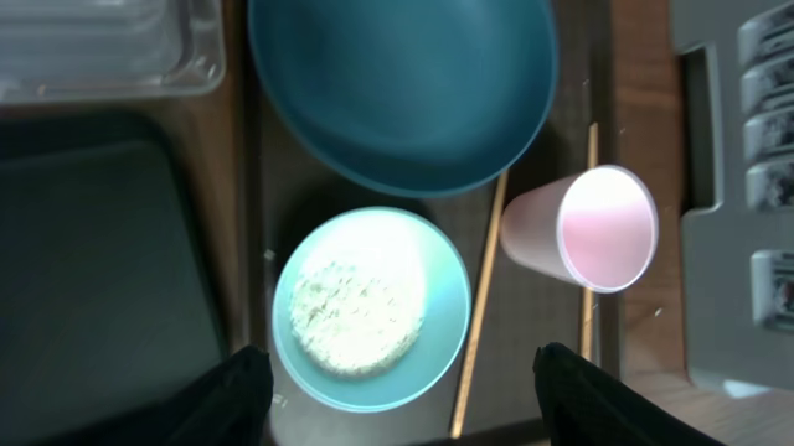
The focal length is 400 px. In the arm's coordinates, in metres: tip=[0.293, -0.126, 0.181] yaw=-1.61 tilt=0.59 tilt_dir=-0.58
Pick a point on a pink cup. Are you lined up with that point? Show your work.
Pink cup: pixel (579, 224)
Spot straight below the gripper: (309, 286)
Error right in the picture ≈ 0.193 m
Error up in the picture ≈ 0.044 m
Picture right, in the arm's axes = (cos(yaw), sin(yaw)) = (cos(-1.61), sin(-1.61)) = (-0.039, -0.999)
Picture up, in the arm's axes = (-sin(yaw), cos(yaw)) = (0.999, -0.039)
Move = error right × picture right + error up × picture up = 0.193 × (-0.039, -0.999) + 0.044 × (0.999, -0.039) = (0.036, -0.195) m
Target = tip + move = (0.293, -0.126) + (0.036, -0.195) = (0.329, -0.321) m
Distance to move = √(0.036² + (-0.195)²) = 0.198 m
Lined up (within 0.02 m)? 0.198 ≥ 0.02, so no
